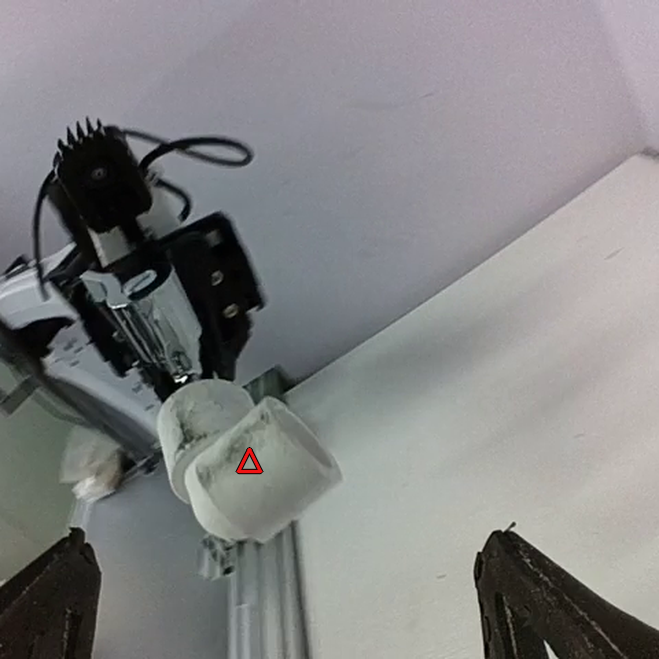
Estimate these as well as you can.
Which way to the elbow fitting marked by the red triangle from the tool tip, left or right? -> left
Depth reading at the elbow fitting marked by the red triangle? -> 137 millimetres
